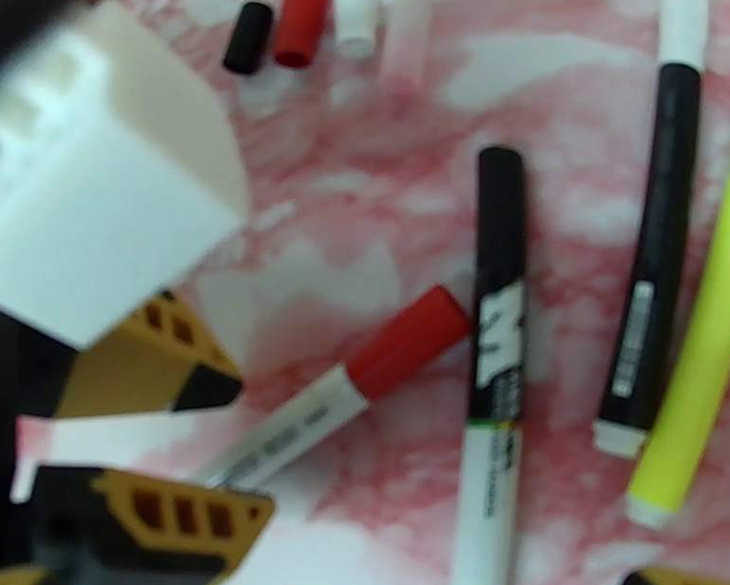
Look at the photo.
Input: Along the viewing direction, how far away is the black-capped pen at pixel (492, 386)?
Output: 16.7 cm.
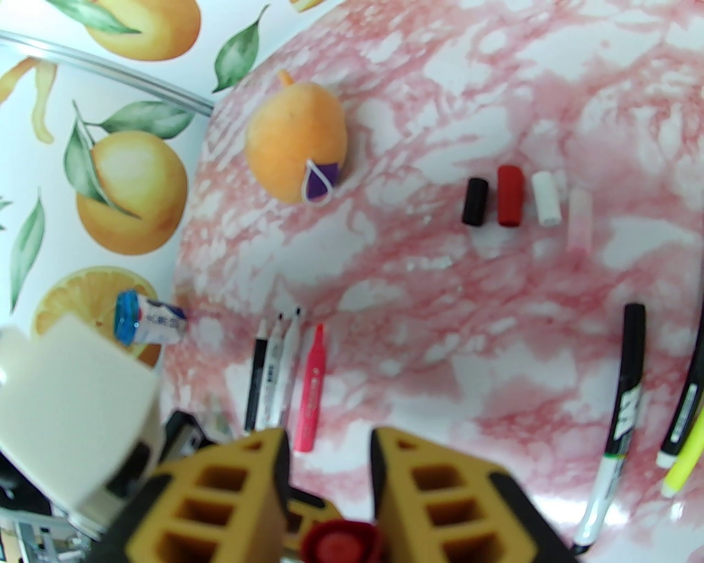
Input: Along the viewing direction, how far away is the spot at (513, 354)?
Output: 19.4 cm.
